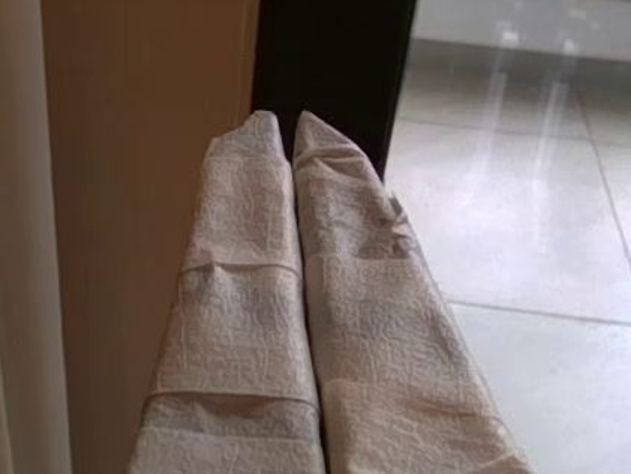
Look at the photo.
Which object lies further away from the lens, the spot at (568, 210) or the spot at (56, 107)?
spot at (568, 210)

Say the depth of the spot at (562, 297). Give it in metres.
1.74

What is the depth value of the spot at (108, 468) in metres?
0.82

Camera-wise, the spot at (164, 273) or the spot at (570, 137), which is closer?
spot at (164, 273)

